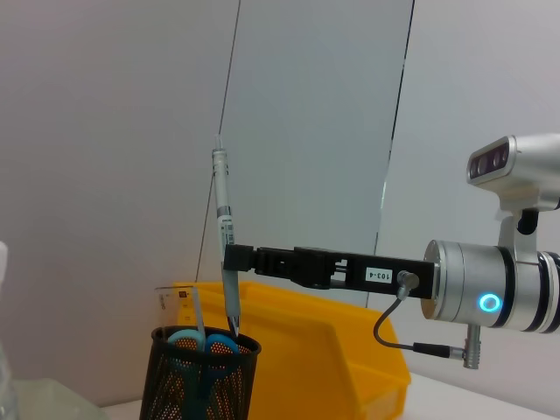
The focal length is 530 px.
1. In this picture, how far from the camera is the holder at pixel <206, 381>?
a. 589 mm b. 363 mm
b.
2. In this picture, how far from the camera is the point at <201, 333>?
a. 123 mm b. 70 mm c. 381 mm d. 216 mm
c.
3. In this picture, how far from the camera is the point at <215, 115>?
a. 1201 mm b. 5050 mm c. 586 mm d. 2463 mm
c.
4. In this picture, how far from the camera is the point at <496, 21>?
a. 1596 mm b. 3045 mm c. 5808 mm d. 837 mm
d.
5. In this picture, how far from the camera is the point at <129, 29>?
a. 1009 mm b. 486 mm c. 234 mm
b.
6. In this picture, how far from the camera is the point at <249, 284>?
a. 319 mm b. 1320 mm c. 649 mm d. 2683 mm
c.
